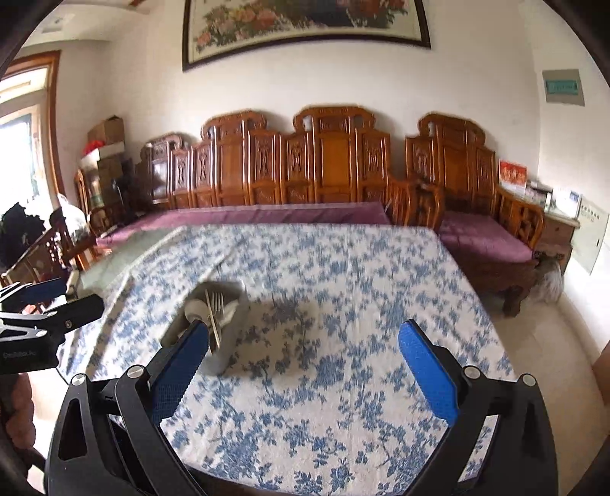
From where the camera sits, does pixel (177,77) lie nearer than pixel (329,352)?
Answer:
No.
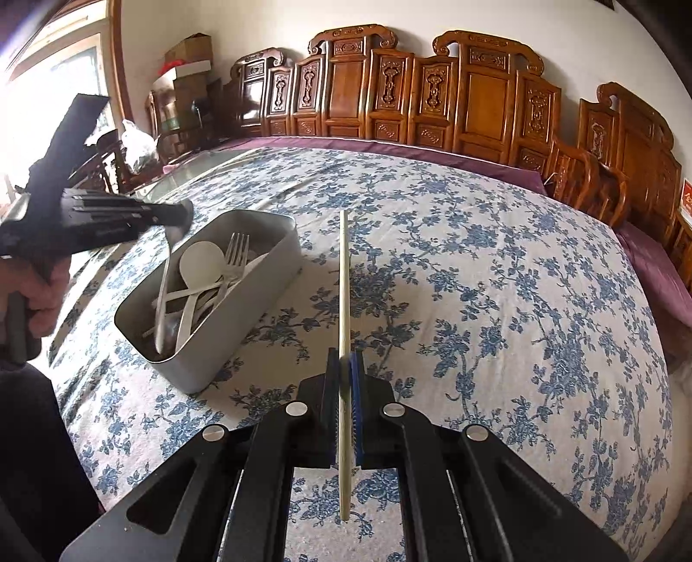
From where the camera sits, does pixel (189,142) lie nearer than pixel (311,356)?
Answer:
No.
